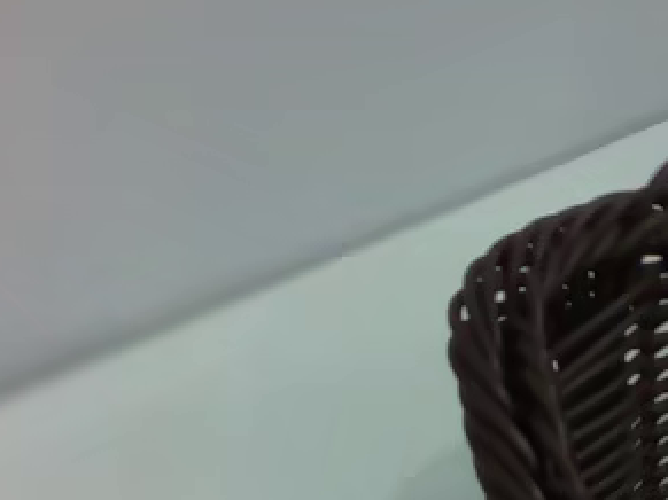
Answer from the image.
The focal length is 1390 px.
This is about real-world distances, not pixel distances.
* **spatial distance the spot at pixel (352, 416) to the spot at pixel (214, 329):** 6.6 centimeters
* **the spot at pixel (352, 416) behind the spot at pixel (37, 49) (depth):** 6.7 centimeters
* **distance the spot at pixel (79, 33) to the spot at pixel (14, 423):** 14.4 centimeters
